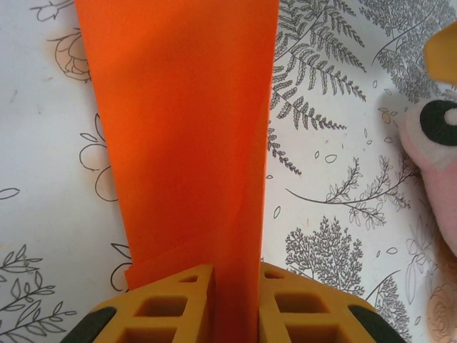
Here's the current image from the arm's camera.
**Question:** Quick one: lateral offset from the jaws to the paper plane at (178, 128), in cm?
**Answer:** 1.8 centimeters left

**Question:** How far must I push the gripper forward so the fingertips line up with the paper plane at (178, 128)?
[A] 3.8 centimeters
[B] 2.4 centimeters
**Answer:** B

